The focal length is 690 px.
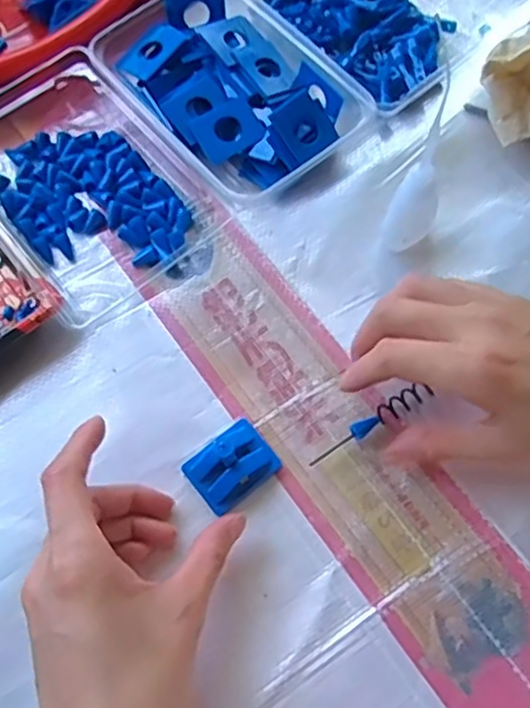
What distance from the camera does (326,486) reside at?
365 millimetres

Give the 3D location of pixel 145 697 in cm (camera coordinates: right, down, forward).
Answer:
(-4.6, 13.3, 27.0)

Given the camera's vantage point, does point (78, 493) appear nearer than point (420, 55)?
Yes

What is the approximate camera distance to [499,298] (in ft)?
1.09

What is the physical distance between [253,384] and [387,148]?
18.6 cm

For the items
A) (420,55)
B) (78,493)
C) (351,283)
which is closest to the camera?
(78,493)

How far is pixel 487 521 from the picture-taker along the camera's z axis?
0.35 metres

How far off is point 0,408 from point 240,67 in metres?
0.26

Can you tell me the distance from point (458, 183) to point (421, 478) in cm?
19.0

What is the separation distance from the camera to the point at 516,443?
1.051 ft

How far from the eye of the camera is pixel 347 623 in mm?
337

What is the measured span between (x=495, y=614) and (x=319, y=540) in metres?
0.09

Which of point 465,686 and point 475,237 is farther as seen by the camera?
point 475,237

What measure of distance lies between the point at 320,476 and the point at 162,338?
12.2cm

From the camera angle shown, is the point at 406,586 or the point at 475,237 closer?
the point at 406,586

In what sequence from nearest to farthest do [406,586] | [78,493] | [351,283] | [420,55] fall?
[78,493]
[406,586]
[351,283]
[420,55]

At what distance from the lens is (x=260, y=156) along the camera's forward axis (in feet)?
1.40

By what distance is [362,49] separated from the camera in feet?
1.52

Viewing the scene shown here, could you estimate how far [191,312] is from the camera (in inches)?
16.11

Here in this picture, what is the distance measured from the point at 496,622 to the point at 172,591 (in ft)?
0.52

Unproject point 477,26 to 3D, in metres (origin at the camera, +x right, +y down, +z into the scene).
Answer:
(0.150, -0.232, 0.480)

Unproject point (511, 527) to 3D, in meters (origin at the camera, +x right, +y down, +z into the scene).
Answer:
(0.126, 0.089, 0.350)

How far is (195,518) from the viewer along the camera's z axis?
360mm
